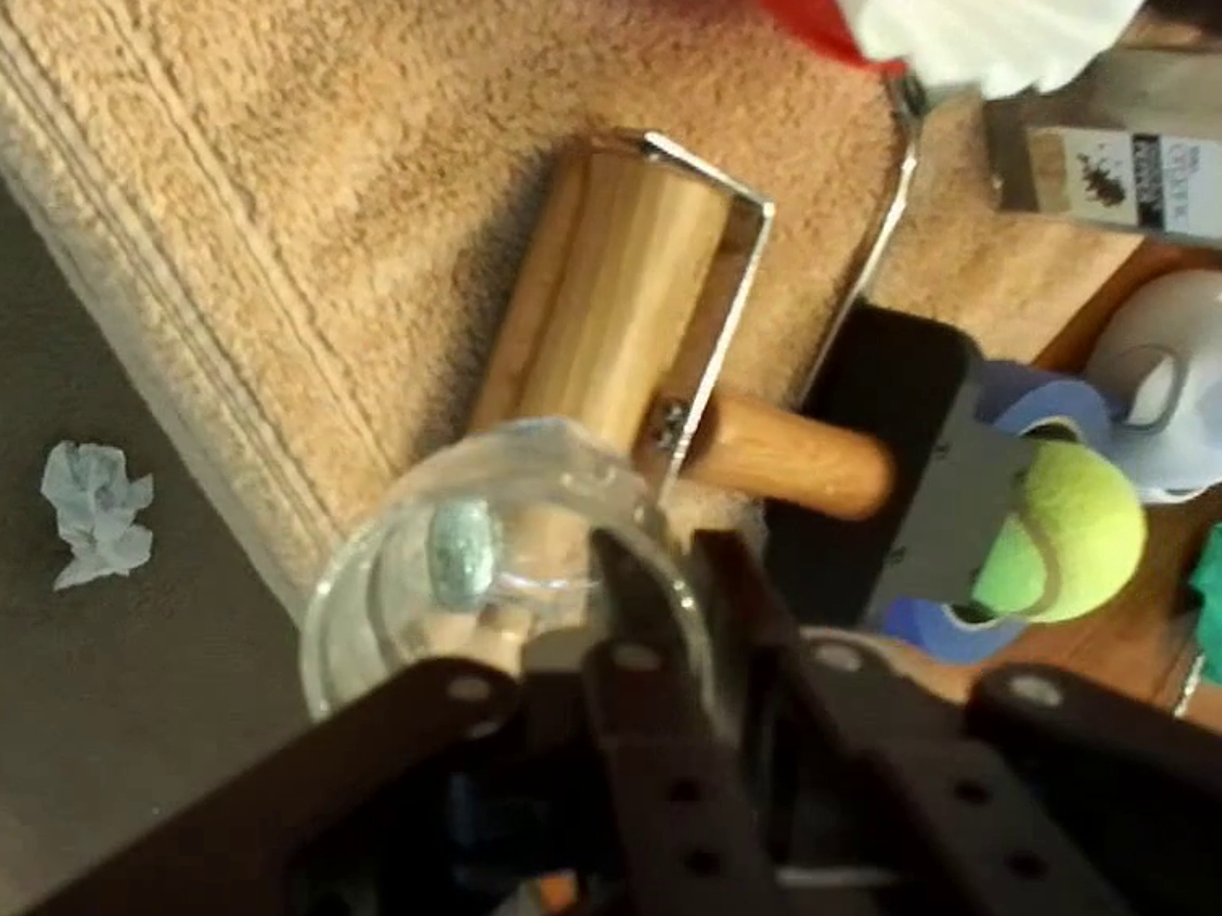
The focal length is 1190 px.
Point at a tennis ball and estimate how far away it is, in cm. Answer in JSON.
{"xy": [1065, 552], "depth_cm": 39.0}
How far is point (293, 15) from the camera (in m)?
0.244
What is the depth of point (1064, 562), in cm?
39.1
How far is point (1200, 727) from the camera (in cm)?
11.4
